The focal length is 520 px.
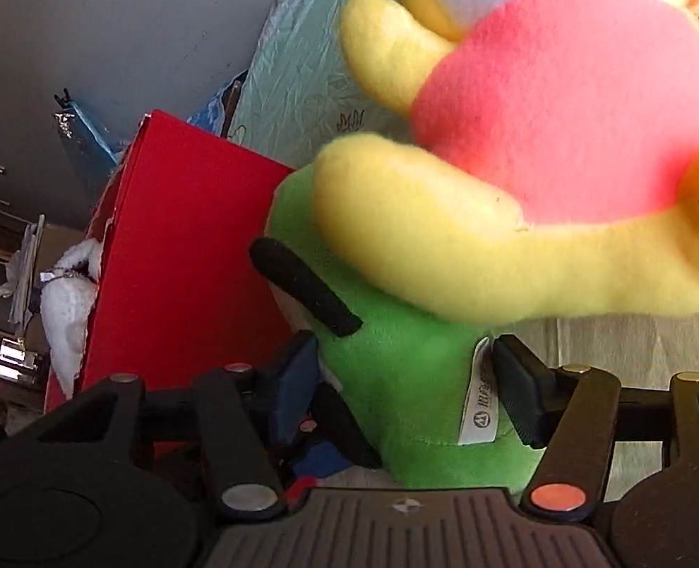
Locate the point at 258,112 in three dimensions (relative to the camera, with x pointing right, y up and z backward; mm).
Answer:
(-96, 173, -514)

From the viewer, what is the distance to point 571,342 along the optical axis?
16.4 cm

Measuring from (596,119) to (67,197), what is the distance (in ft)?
6.462

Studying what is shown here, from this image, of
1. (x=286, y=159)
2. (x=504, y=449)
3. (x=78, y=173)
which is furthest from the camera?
(x=78, y=173)

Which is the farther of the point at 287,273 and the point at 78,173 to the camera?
the point at 78,173

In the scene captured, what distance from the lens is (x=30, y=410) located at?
2354 millimetres

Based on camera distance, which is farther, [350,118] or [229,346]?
[350,118]

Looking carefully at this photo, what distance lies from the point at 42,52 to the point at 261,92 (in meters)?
0.646

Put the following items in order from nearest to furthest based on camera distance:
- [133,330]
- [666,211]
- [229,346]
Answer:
1. [666,211]
2. [133,330]
3. [229,346]

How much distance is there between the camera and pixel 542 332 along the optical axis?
17.5 centimetres

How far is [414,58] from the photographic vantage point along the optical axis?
13.8 centimetres

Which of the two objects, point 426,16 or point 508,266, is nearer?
point 508,266

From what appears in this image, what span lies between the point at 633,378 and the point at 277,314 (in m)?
0.187

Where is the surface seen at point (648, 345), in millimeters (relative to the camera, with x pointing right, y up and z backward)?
(89, -21, -140)

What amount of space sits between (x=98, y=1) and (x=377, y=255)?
0.820 m

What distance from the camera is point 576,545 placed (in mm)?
50

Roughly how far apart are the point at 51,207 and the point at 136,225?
6.648 ft

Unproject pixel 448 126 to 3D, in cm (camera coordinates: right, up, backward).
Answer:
(2.5, 4.0, -13.0)

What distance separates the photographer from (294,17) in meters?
0.515

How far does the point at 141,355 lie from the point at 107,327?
20mm

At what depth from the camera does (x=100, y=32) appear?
76.1cm

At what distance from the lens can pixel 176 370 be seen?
0.240m

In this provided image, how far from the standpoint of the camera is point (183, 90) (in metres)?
0.908
